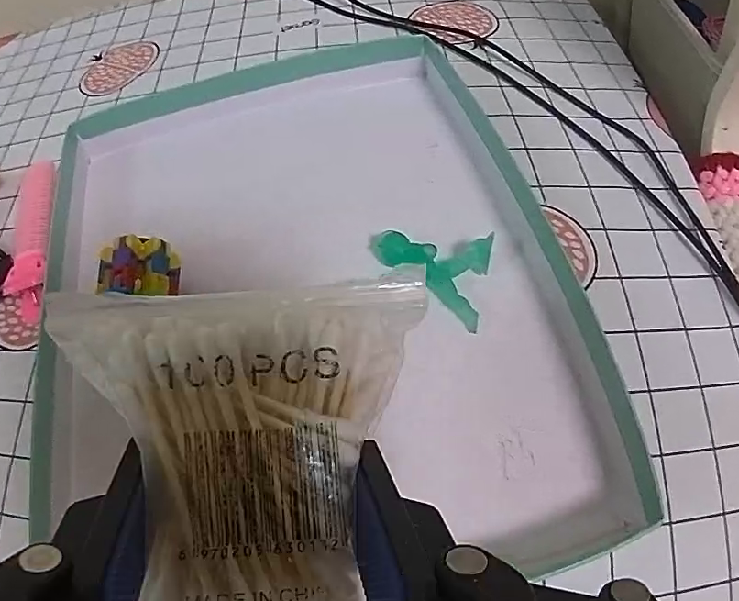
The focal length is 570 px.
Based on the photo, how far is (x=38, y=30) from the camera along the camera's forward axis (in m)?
0.444

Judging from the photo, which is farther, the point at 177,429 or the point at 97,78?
the point at 97,78

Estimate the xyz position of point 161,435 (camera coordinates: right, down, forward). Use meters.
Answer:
(-0.041, 0.028, 0.107)

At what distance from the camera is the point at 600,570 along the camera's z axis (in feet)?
0.628

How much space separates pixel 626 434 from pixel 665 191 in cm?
15.8

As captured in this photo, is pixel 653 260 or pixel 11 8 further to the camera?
pixel 11 8

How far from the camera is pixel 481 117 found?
0.280m

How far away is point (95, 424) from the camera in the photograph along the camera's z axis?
0.754 ft

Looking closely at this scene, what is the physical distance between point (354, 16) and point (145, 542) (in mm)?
394

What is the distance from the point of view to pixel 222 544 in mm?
102

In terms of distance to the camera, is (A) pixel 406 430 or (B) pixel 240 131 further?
(B) pixel 240 131

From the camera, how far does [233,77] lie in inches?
12.34

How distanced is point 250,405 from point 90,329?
0.040 metres

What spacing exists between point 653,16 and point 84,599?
22.02 inches

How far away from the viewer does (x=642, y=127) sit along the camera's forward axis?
314mm

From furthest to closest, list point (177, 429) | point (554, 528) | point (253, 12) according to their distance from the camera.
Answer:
point (253, 12)
point (554, 528)
point (177, 429)

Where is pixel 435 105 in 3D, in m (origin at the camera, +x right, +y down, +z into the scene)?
(0.043, -0.115, 0.326)

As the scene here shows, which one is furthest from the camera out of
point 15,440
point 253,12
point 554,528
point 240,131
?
point 253,12

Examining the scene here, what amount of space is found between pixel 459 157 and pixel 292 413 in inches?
8.85

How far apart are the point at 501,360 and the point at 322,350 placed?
138mm

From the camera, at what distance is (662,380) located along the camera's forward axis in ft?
0.759

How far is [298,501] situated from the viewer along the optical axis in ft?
0.350

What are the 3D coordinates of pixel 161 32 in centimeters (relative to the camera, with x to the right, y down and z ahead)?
(-16.1, -22.4, 40.7)
